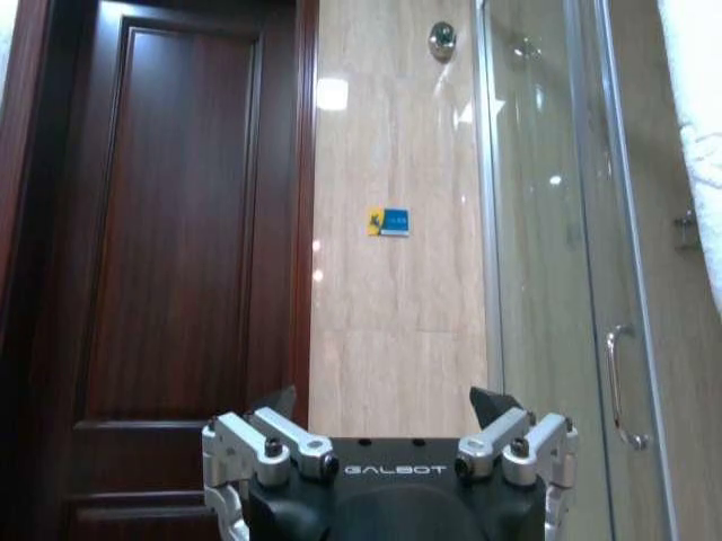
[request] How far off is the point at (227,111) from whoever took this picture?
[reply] 116.8 cm
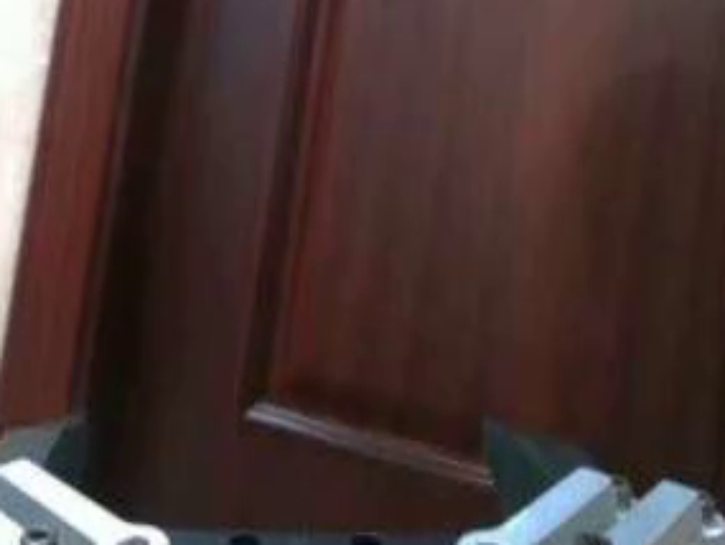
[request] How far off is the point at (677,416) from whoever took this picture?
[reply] 75.8 cm
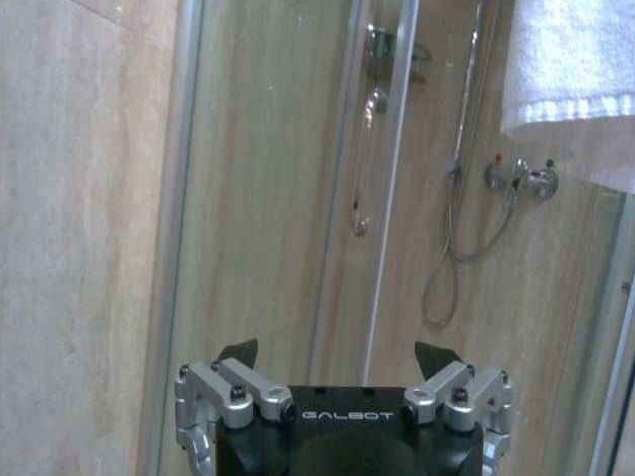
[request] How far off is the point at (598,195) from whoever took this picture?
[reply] 95.9 cm
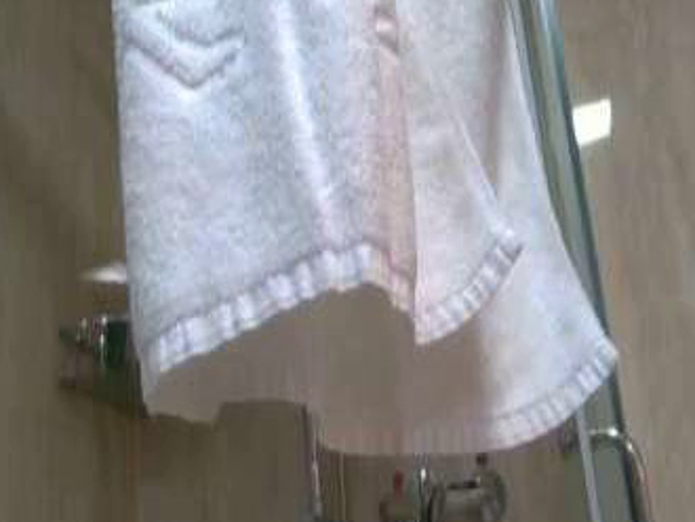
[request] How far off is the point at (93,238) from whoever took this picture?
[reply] 134.4 cm
